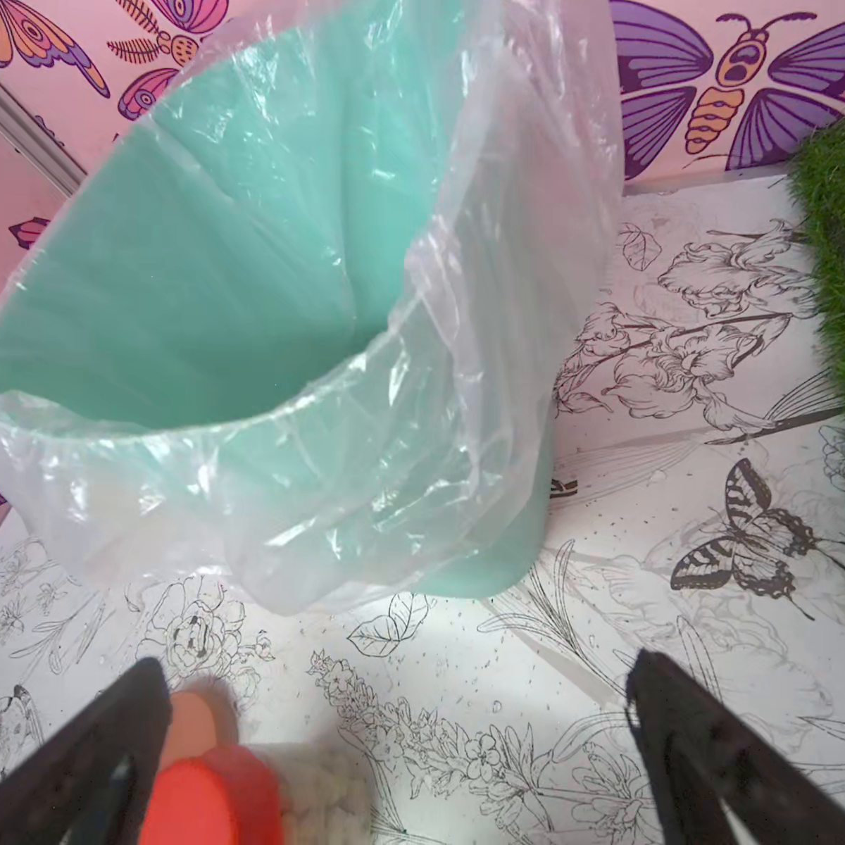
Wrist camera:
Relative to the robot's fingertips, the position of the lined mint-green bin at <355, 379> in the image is higher.
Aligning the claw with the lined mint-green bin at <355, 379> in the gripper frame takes 1.0 cm left and 4.7 cm up.
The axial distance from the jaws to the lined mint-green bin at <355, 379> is 3.5 cm.
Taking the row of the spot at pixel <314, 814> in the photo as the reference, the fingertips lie above it.
